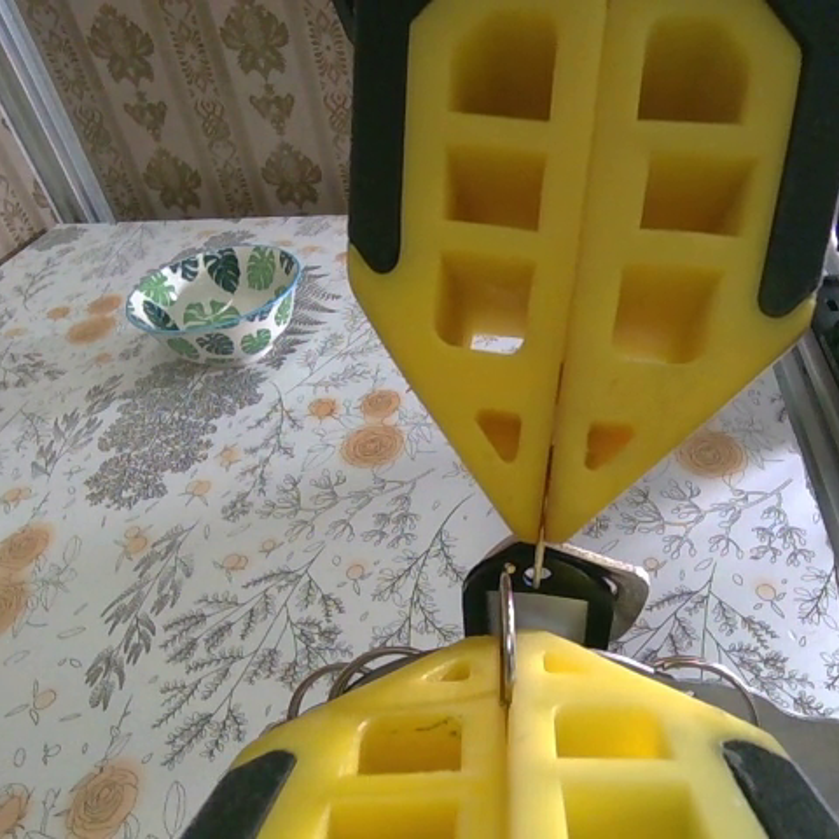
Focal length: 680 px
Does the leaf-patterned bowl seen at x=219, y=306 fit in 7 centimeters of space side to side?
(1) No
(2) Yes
1
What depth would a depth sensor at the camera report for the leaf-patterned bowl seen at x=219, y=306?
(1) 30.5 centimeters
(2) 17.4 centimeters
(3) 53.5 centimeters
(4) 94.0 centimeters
3
